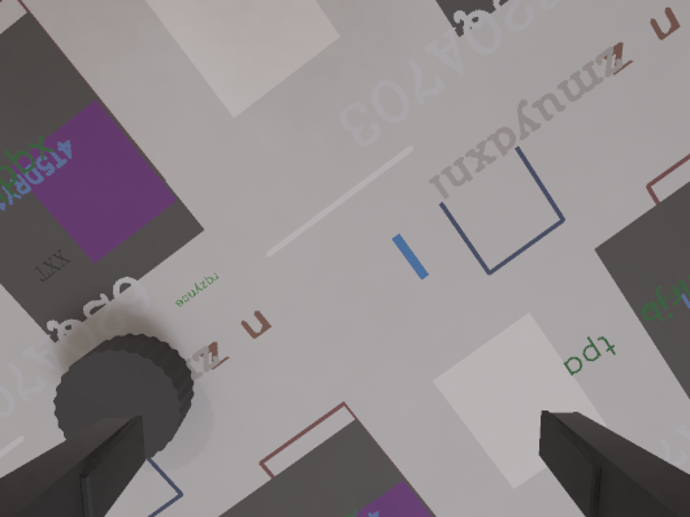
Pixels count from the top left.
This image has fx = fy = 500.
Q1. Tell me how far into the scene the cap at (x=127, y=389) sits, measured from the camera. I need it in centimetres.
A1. The camera is 22.7 cm from the cap at (x=127, y=389).

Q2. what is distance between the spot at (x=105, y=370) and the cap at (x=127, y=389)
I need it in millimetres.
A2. Straight line: 13 mm.

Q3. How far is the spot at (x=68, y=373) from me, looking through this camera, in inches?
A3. Maybe 8.9 in.

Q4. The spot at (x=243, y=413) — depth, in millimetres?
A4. Roughly 257 mm.

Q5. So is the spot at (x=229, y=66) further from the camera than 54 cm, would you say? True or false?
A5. false

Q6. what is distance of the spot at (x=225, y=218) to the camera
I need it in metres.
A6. Depth: 0.241 m.

